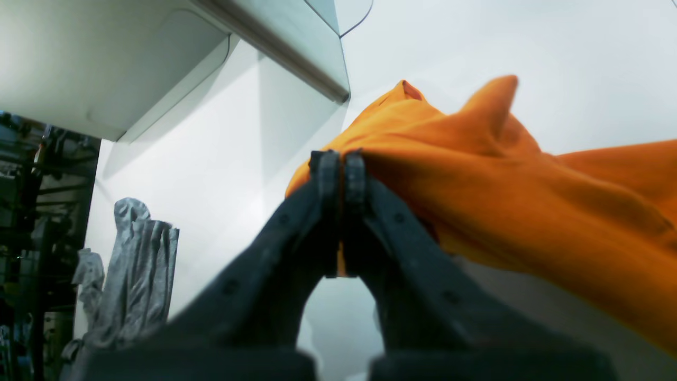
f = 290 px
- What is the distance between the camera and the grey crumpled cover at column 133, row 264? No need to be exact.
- 22 in
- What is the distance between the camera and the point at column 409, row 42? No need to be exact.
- 12 in
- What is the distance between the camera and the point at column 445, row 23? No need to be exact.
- 12 in
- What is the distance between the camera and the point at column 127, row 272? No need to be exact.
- 23 in
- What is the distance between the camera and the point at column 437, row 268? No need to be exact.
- 3 in
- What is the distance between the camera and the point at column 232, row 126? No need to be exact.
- 19 in
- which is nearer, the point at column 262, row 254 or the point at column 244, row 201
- the point at column 262, row 254
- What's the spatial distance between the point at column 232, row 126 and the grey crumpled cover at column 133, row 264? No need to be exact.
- 14 in
